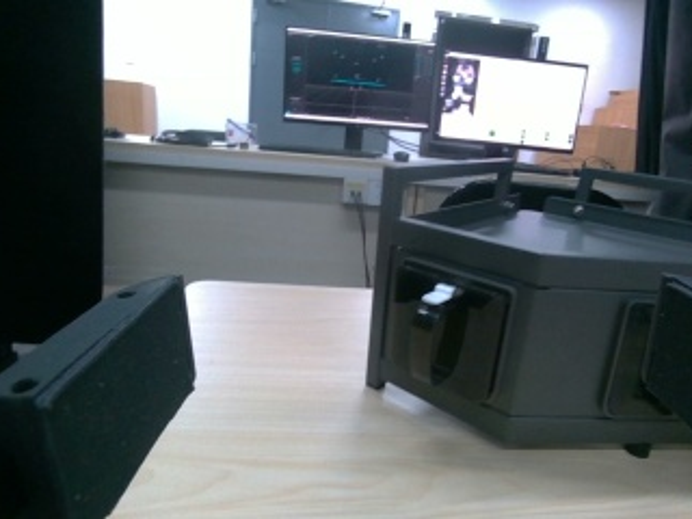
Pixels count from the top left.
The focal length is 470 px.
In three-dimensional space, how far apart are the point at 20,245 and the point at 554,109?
about 1.90m
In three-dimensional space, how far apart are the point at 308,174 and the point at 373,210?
about 0.26m
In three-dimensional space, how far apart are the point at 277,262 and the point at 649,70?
about 1.55m
